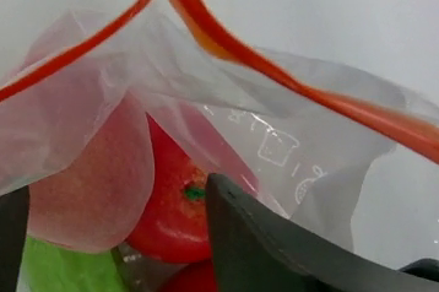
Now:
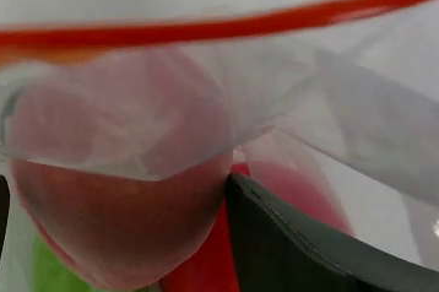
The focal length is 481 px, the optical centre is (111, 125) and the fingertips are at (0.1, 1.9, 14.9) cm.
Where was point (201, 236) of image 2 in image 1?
[150, 186]
